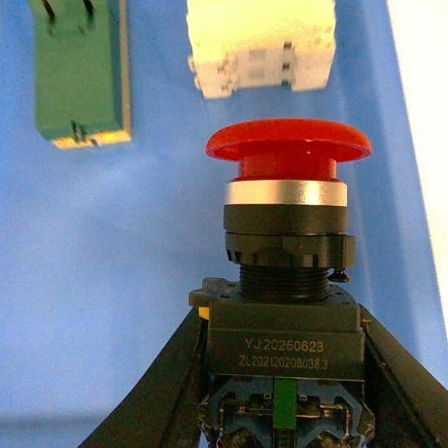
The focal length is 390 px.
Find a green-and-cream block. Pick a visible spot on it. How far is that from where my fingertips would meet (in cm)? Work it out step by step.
Where the fingertips would meet: pixel (272, 302), depth ≈ 10.2 cm
Green-and-cream block: pixel (79, 69), depth ≈ 20.4 cm
Ahead = object depth - fingertip depth = 20.4 - 10.2 = 10.2 cm
Right of the fingertips ≈ -9.4 cm
Down from the fingertips ≈ -10.1 cm
Total distance = √(ahead² + right² + down²) = √(10.2² + (-9.4)² + (-10.1)²) = 17.2 cm
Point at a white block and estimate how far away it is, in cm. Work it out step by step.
Location: (259, 40)
Opposite edges: (189, 40), (334, 40)
Span in the image = 334 - 189 = 145 px
Real span ≈ 7.4 cm
Depth = focal length × real span / span in the image = 390 × 7.4 / 145 = 19.9 cm
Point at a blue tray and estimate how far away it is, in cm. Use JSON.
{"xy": [24, 273], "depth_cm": 21.1}
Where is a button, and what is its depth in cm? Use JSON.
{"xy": [286, 236], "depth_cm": 7.8}
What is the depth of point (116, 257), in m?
0.21
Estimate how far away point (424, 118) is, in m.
0.22
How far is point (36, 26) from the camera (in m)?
0.21
